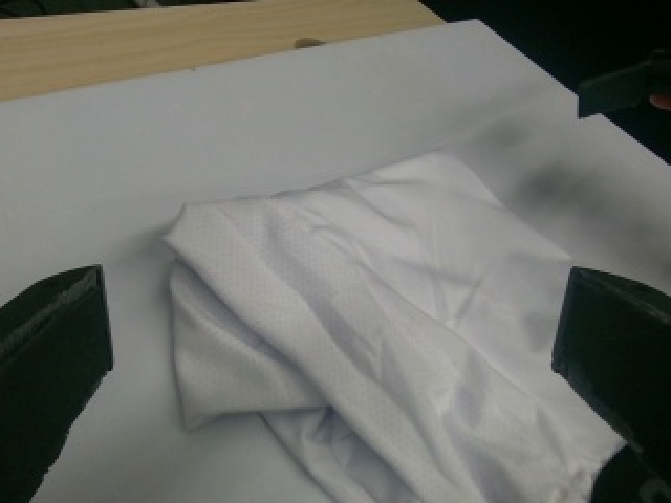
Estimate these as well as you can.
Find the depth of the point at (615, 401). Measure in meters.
Roughly 0.079 meters from the viewpoint.
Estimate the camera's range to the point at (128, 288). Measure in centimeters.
Approximately 16.9 centimeters.
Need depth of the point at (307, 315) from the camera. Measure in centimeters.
I'd estimate 17.3 centimeters.
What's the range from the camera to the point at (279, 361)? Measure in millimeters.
That's 175 millimeters.
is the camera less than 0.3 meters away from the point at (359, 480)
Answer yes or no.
Yes.
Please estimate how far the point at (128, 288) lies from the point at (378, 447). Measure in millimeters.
About 113 millimeters.
